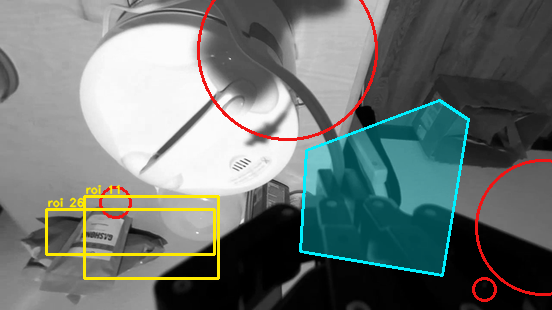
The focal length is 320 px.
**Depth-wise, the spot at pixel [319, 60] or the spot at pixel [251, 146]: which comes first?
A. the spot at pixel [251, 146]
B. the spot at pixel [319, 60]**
A

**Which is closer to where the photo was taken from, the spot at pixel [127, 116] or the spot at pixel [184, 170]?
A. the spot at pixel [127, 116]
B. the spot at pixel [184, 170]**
A

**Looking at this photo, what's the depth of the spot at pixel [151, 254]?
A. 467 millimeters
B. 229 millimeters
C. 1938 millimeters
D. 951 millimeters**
D

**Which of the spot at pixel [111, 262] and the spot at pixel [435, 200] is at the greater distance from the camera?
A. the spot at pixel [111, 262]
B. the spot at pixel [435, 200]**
B

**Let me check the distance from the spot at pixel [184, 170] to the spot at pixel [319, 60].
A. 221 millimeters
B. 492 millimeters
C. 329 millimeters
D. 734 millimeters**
C

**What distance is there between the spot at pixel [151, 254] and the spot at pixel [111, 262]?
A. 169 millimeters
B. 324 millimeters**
A

